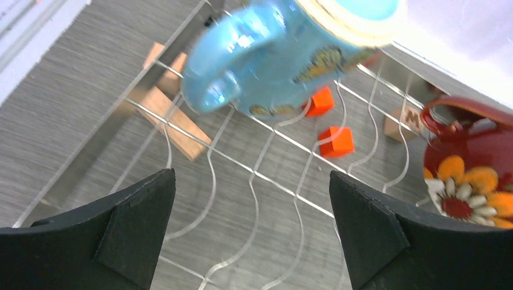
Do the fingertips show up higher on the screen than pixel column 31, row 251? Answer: Yes.
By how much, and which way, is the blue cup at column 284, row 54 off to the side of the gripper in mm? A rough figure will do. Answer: Right by 18 millimeters.
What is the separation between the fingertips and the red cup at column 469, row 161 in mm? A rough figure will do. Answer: 187 millimeters.
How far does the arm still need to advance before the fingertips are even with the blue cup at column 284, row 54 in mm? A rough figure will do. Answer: 46 millimeters.
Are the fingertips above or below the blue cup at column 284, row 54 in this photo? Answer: Below.
